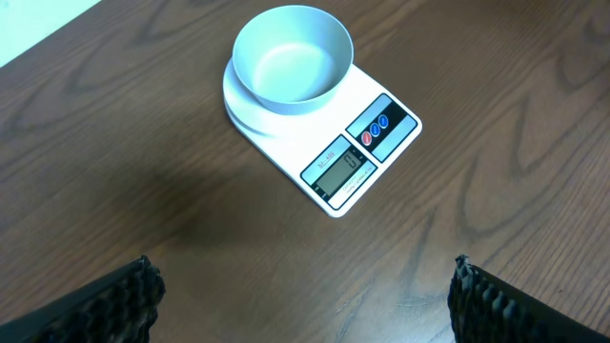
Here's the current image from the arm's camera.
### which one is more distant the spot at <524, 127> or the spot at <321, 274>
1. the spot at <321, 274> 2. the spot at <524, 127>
2. the spot at <524, 127>

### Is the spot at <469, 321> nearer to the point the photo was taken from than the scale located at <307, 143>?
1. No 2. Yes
2. Yes

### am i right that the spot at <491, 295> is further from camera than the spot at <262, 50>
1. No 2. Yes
1. No

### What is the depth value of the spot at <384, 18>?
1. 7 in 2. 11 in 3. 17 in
3. 17 in

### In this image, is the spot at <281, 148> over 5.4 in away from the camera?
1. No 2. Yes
2. Yes

